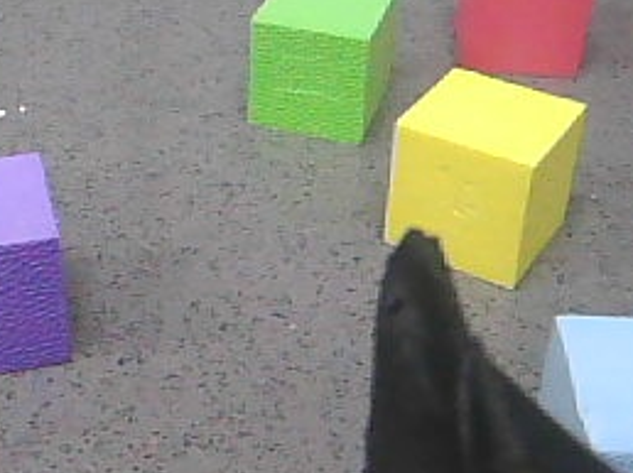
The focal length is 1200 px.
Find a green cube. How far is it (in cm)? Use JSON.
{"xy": [327, 33], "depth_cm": 57.6}
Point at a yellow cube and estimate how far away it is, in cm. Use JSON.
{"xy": [484, 158], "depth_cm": 48.1}
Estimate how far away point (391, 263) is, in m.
0.12
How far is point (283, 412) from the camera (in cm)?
44.4
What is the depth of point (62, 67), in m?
0.67
